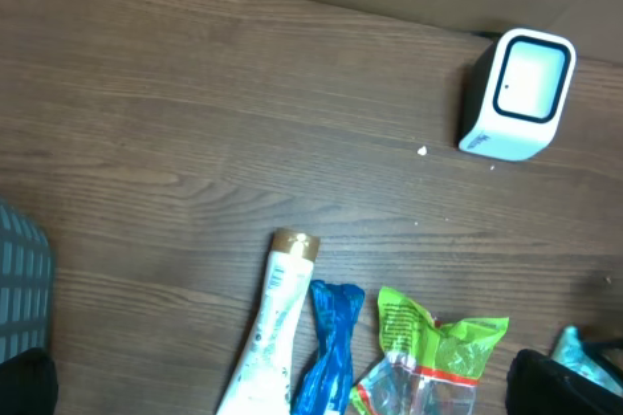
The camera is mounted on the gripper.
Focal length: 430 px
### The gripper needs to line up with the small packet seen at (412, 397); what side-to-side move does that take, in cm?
13.5 centimeters right

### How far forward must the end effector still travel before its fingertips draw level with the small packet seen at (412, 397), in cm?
about 23.1 centimeters

